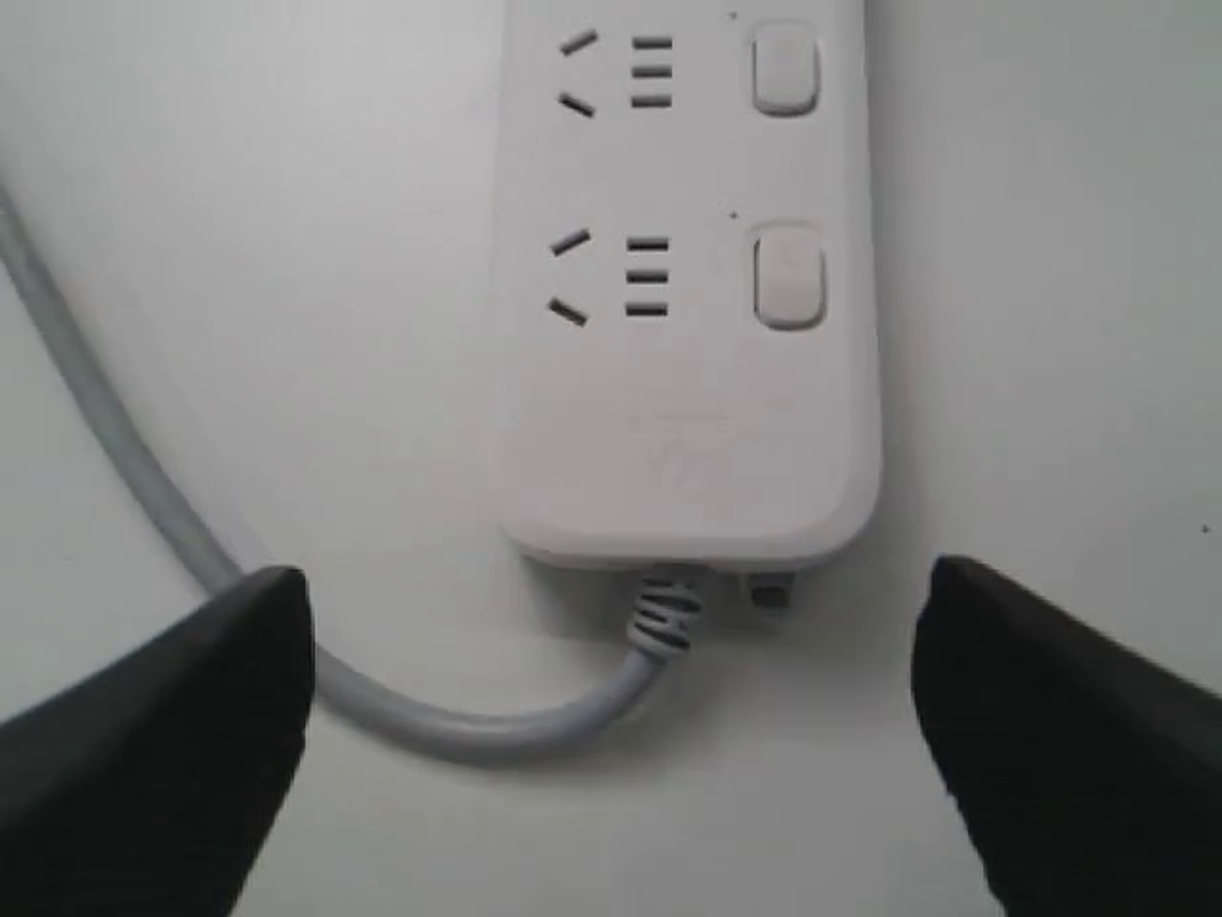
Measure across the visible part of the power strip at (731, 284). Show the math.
True size ≈ 6.3 cm
Endpoints: (495, 284), (873, 284)
Apparent size = 873 - 495 = 378 px
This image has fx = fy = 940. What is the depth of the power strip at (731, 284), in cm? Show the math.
Depth = focal length * true size / apparent size = 940 * 6.3 / 378 = 15.7 cm
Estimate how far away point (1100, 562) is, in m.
0.18
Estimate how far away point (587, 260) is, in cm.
15.8
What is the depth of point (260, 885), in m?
0.17
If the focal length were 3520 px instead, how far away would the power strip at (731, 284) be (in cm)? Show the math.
Depth = focal length * true size / apparent size = 3520 * 6.3 / 378 = 58.7 cm
